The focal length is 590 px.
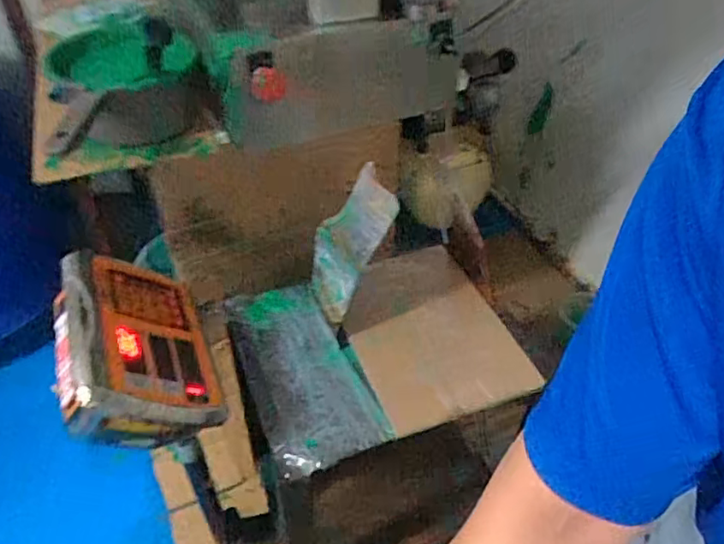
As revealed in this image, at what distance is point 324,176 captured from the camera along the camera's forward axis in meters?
1.057

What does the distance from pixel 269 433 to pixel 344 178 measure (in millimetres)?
564

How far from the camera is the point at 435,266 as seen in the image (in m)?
0.955

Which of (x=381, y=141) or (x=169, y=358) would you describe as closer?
(x=169, y=358)

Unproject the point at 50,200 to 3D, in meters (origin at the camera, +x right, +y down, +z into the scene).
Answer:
(-0.695, -0.159, 1.340)

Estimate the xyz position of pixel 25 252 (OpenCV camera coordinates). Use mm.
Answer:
(-780, -46, 1391)

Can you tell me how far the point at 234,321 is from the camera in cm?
85.3

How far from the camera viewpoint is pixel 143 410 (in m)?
0.585

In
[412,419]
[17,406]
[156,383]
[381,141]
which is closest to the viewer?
[156,383]

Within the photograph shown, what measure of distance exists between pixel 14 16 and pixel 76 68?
1.313ft

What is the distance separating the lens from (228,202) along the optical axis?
101.1 centimetres

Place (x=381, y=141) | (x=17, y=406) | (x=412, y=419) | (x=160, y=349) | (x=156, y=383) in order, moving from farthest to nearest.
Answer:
(x=17, y=406) > (x=381, y=141) > (x=412, y=419) > (x=160, y=349) > (x=156, y=383)

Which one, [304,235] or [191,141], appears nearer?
[191,141]

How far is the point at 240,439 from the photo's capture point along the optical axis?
124.1cm

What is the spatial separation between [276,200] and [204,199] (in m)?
0.131

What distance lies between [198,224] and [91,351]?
0.483 m

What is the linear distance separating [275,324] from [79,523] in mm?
602

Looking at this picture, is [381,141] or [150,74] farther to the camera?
[381,141]

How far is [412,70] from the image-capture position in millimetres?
889

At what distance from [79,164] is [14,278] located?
2.761 ft

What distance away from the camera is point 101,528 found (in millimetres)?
1113

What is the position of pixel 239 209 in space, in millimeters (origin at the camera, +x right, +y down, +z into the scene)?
(-217, -111, 1045)

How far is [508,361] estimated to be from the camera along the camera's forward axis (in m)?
0.836
